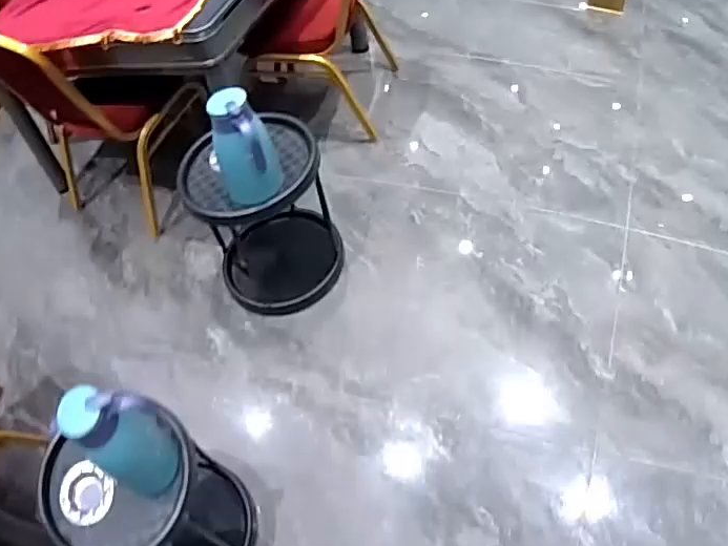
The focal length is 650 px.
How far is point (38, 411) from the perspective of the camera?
1720 mm

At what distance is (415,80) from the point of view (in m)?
2.261

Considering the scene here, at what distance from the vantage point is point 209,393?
5.485 ft

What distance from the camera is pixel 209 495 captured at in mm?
1478

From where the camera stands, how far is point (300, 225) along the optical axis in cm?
196.2

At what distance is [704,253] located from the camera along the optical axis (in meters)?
1.742

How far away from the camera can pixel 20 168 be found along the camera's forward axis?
2.251 metres

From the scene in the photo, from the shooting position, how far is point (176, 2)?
1472 millimetres

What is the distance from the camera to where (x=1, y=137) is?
2421mm

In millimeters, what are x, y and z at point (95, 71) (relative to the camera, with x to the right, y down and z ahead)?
(-757, -591, 1662)
